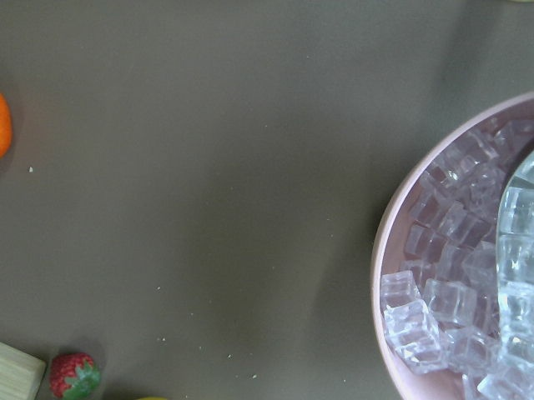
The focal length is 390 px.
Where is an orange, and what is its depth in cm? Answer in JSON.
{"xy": [6, 131], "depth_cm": 28.0}
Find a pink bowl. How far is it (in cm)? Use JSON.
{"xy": [442, 385], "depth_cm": 23.9}
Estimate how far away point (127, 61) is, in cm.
28.6
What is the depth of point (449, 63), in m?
0.275
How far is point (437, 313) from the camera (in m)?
0.228
